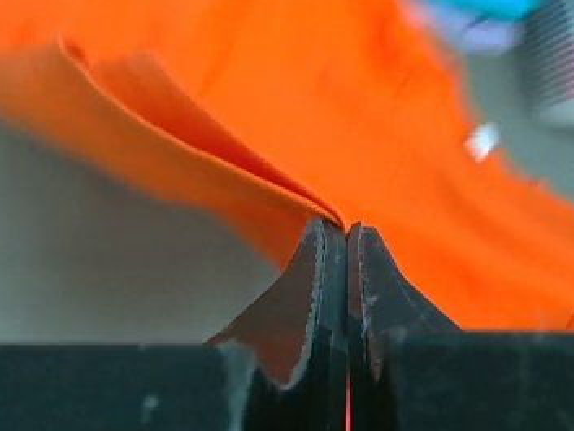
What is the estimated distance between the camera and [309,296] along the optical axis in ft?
0.310

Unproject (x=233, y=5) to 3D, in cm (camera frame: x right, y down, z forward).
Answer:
(-4.4, -17.4, 52.2)

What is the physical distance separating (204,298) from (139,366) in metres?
0.484

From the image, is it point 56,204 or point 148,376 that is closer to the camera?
point 148,376

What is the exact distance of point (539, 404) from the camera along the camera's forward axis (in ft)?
0.104

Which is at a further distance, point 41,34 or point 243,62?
point 243,62

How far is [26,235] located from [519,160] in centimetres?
58.6

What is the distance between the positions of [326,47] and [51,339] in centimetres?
30.9

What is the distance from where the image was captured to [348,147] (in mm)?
516

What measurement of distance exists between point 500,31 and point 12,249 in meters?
0.592

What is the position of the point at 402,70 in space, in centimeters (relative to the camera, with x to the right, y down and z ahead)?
(10.8, -13.5, 57.8)

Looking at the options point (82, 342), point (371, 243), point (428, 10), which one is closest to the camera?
point (371, 243)

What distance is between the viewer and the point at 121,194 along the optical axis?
1.600 feet

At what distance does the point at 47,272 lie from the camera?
1.482ft

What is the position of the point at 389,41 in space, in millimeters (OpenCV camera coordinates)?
(96, -163, 582)

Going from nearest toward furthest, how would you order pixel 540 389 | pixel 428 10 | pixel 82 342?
pixel 540 389 < pixel 82 342 < pixel 428 10

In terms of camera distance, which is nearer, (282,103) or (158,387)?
(158,387)

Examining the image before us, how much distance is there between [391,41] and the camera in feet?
1.910

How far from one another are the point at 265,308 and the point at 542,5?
0.788 m

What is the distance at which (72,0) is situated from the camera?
47.5 cm

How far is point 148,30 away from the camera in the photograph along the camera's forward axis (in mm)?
483

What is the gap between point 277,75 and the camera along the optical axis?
1.676 ft

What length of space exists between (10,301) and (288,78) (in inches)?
10.01
